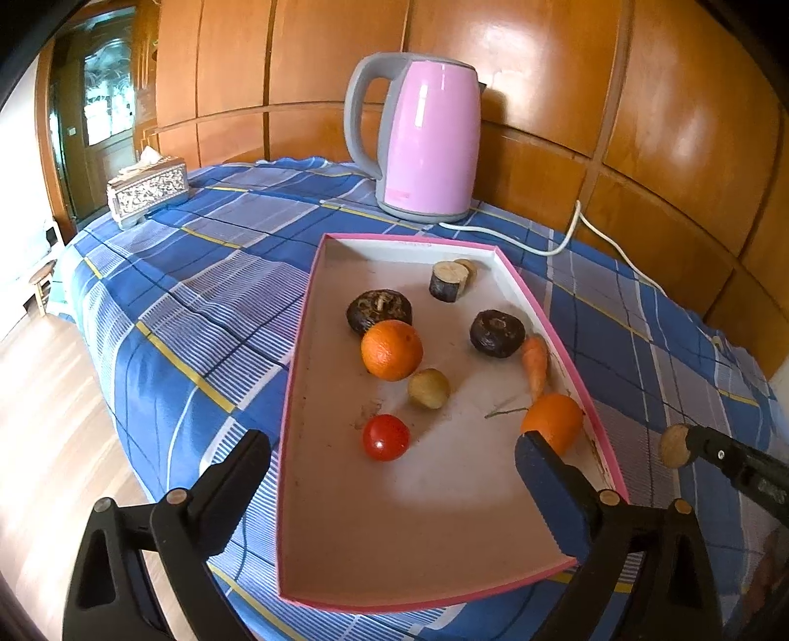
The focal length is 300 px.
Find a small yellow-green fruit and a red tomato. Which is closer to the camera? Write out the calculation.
Small yellow-green fruit: at (428, 386), depth: about 17.3 cm
Red tomato: at (384, 437), depth: about 14.9 cm
Compare the depths: 14.9 < 17.3
Closer to the camera: red tomato
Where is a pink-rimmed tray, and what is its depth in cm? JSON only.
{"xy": [445, 524], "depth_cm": 13.6}
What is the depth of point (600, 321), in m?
0.293
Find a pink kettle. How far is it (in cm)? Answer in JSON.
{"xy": [423, 172], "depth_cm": 34.5}
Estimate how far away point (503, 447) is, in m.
0.171
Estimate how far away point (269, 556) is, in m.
0.131
